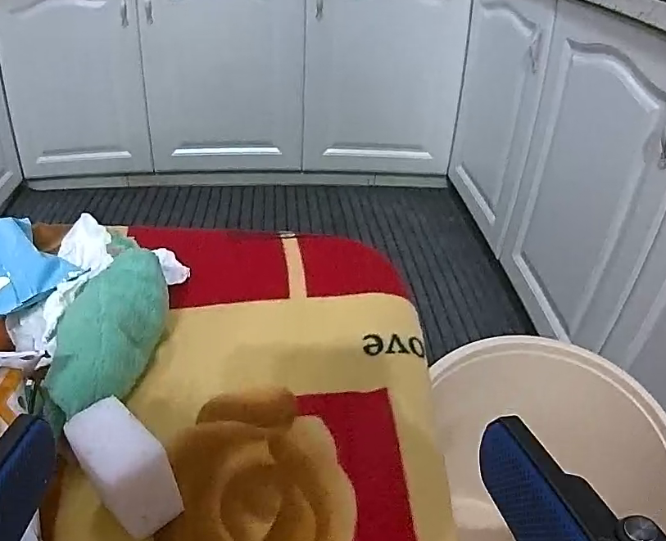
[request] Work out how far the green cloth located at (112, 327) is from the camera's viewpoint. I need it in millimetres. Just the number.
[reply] 251
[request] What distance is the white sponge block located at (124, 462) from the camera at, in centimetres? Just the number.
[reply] 17.5
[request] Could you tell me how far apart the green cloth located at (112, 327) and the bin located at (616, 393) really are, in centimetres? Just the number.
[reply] 41.9
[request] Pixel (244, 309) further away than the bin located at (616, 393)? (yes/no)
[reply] no
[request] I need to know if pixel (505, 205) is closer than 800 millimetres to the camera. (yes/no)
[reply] no
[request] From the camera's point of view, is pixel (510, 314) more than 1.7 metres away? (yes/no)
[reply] no
